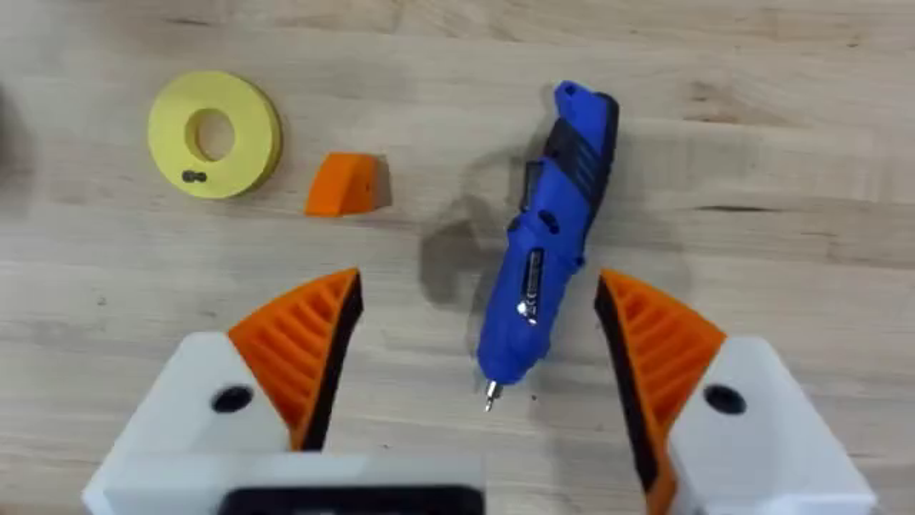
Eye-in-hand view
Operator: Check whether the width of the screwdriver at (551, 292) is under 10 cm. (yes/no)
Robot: yes
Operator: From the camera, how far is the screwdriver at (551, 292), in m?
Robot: 0.34 m
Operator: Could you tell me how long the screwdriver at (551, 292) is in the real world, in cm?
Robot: 20 cm
